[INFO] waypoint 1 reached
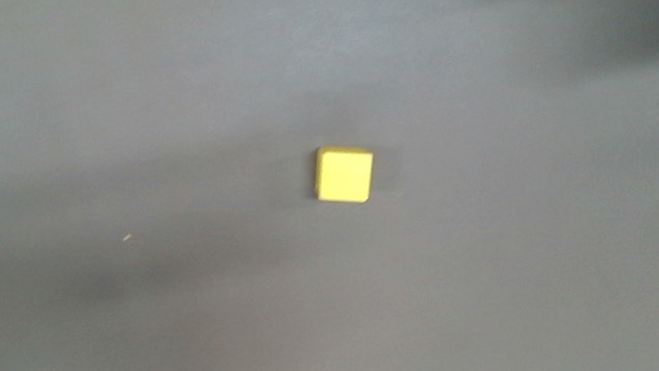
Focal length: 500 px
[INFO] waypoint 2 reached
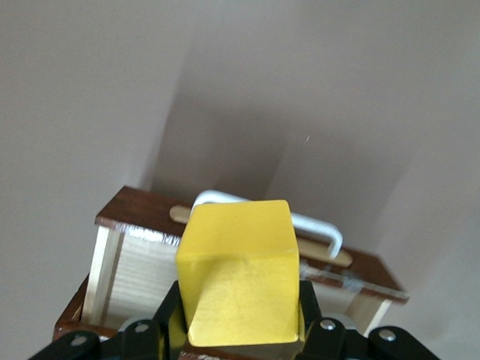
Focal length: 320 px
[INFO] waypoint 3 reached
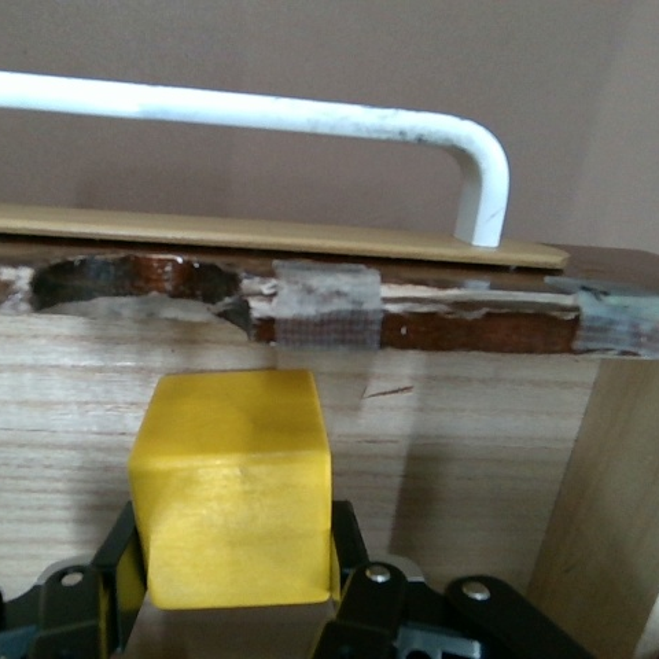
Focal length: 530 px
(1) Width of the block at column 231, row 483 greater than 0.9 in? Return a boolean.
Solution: true
